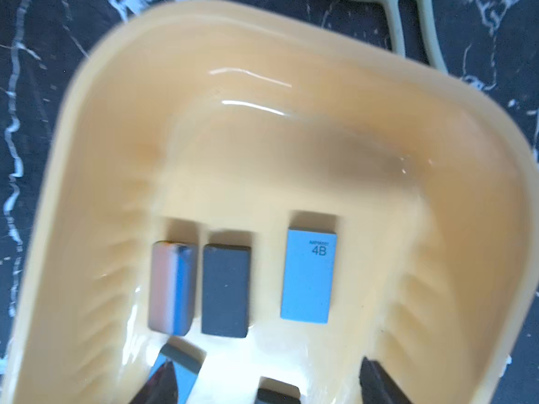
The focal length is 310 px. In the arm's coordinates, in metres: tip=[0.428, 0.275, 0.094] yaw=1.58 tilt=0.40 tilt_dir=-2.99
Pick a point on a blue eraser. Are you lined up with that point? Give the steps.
Blue eraser: at (310, 247)
Where the gripper would land: (280, 297)
Error right in the picture ≈ 0.015 m
Error up in the picture ≈ 0.025 m
Picture right, in the arm's axes = (cos(yaw), sin(yaw)) = (cos(1.58), sin(1.58)) = (-0.009, 1.000)
Picture up, in the arm's axes = (-sin(yaw), cos(yaw)) = (-1.000, -0.009)
Move = error right × picture right + error up × picture up = 0.015 × (-0.009, 1.000) + 0.025 × (-1.000, -0.009) = (-0.025, 0.015) m
Target = tip + move = (0.428, 0.275) + (-0.025, 0.015) = (0.403, 0.290) m
Distance to move = √((-0.025)² + 0.015²) = 0.029 m
Lined up (within 0.02 m)? 0.029 ≥ 0.02, so no
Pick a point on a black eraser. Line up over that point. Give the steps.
Black eraser: at (227, 260)
Where the gripper would land: (280, 297)
Error right in the picture ≈ -0.027 m
Error up in the picture ≈ 0.017 m
Picture right, in the arm's axes = (cos(yaw), sin(yaw)) = (cos(1.58), sin(1.58)) = (-0.009, 1.000)
Picture up, in the arm's axes = (-sin(yaw), cos(yaw)) = (-1.000, -0.009)
Move = error right × picture right + error up × picture up = -0.027 × (-0.009, 1.000) + 0.017 × (-1.000, -0.009) = (-0.017, -0.027) m
Target = tip + move = (0.428, 0.275) + (-0.017, -0.027) = (0.411, 0.248) m
Distance to move = √((-0.017)² + (-0.027)²) = 0.032 m
Lined up already (within 0.02 m)? 0.032 ≥ 0.02, so no
